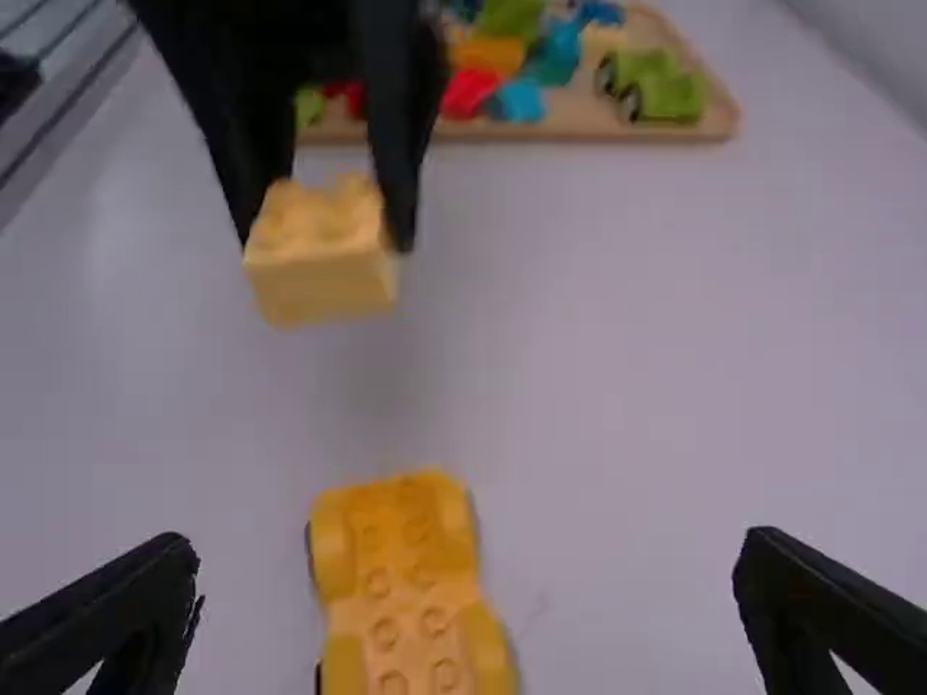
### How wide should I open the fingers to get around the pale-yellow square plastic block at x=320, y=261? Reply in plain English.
A grasp on the pale-yellow square plastic block at x=320, y=261 requires a jaw opening of about 3.2 centimetres.

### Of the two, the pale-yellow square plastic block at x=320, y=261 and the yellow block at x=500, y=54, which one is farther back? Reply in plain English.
Comparing how far the pale-yellow square plastic block at x=320, y=261 and the yellow block at x=500, y=54 are from the camera, the farther is the yellow block.

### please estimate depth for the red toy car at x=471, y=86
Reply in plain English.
The red toy car at x=471, y=86 has a depth from the camera of 43.9 centimetres.

